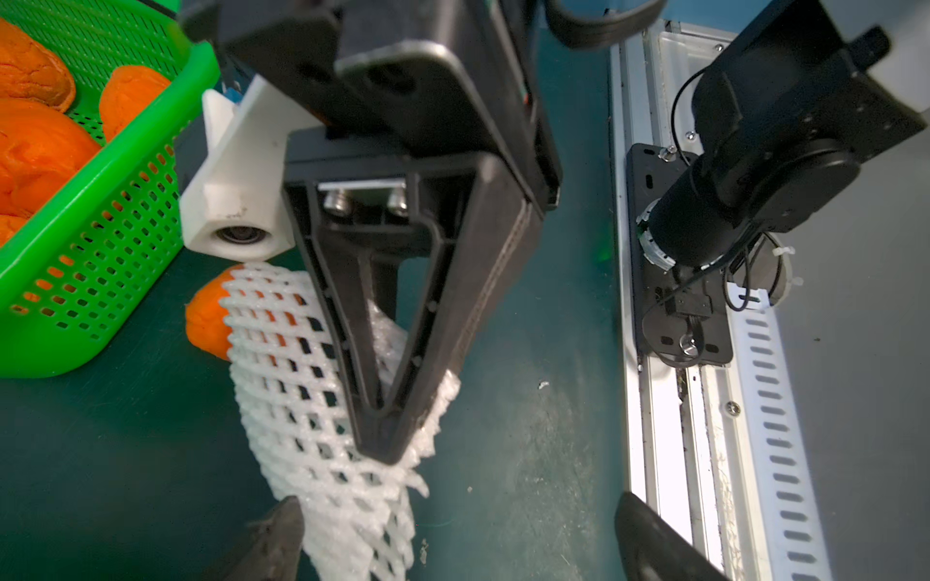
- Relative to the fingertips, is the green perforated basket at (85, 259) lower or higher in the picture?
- In the picture, the green perforated basket at (85, 259) appears higher than the fingertips.
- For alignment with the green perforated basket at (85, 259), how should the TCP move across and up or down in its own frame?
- The in-plane displacement from the gripper axis to the green perforated basket at (85, 259) amounts to 19.9 centimeters to the left and 3.4 centimeters up.
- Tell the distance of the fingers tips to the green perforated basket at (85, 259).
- The distance from the fingertips to the green perforated basket at (85, 259) is 22.8 centimeters.
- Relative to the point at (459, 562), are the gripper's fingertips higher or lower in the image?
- The gripper's fingertips are higher in the image.
